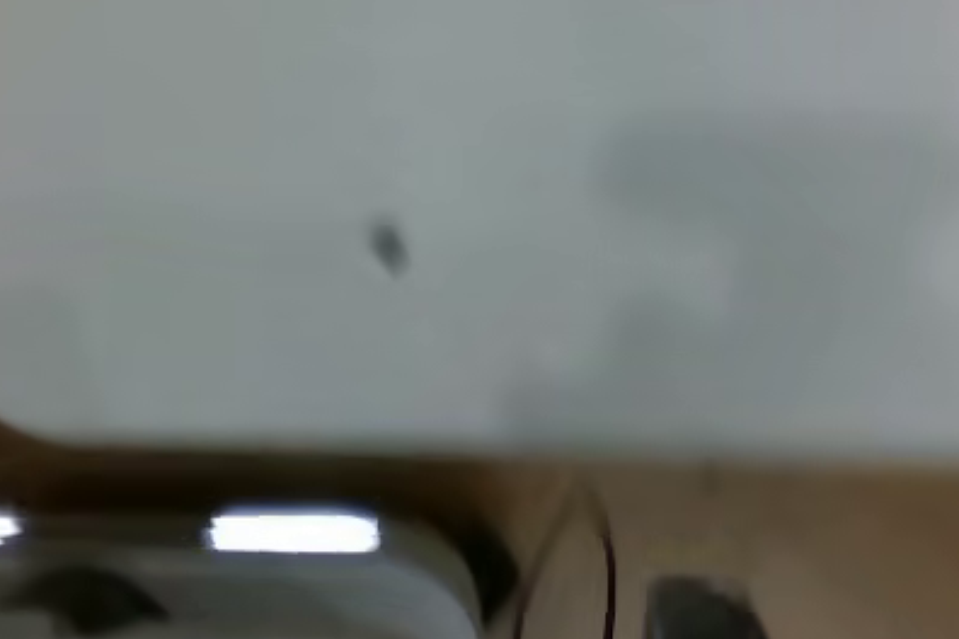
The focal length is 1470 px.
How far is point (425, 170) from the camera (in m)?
0.436
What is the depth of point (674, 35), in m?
0.428
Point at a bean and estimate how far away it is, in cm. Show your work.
Location: (386, 248)
Endpoints: (374, 218), (401, 272)
Apparent span = sqrt((401 - 374)^2 + (272 - 218)^2) = 60 px
Actual span ≈ 1.8 cm
Depth = focal length * actual span / apparent span = 1470 * 1.8 / 60 = 44.1 cm
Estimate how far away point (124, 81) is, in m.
0.439
